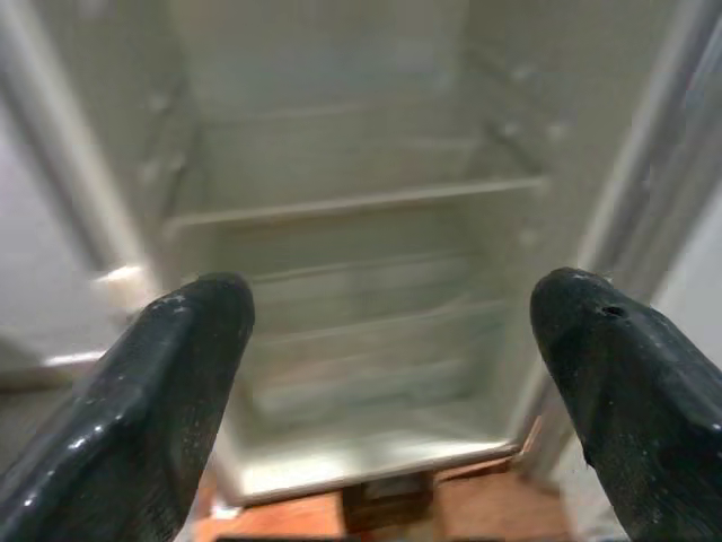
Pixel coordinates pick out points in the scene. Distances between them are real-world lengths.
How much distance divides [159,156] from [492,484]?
628mm

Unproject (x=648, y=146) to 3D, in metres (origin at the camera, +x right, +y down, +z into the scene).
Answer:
(0.223, -0.098, 0.356)

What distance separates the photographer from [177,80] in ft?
1.646

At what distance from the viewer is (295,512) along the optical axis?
2.174ft

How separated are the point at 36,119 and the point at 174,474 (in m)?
0.278

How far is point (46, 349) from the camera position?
913mm

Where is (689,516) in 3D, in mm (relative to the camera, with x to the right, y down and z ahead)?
(43, 32, 60)

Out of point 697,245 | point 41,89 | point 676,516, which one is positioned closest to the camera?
point 676,516

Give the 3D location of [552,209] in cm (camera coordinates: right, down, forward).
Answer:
(20.1, -6.6, 48.7)

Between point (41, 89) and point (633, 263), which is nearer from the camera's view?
point (41, 89)

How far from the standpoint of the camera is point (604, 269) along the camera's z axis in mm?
440

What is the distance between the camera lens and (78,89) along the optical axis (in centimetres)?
29.6

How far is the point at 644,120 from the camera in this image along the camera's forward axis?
349mm

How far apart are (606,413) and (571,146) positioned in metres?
0.422

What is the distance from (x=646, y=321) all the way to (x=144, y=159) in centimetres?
39.7

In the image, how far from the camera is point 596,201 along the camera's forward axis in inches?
16.59

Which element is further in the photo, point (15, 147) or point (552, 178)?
point (552, 178)

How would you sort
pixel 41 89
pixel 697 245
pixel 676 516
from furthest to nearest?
pixel 697 245 → pixel 41 89 → pixel 676 516

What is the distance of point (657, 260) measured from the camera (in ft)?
1.271

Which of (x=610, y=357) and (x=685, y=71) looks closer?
(x=610, y=357)

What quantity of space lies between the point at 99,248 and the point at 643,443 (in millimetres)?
342

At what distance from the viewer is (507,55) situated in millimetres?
510

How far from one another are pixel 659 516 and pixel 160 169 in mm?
430
